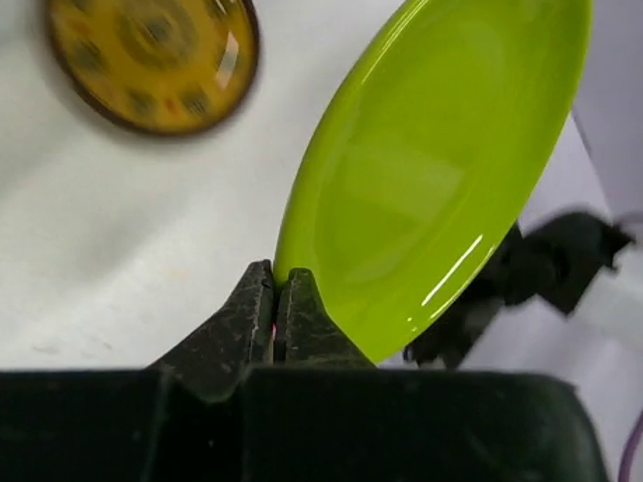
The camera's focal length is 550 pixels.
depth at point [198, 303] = 15 in
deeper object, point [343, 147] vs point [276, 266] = point [343, 147]
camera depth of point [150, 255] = 14 in
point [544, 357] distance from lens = 26 in
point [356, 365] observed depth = 3 in
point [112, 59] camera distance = 13 in
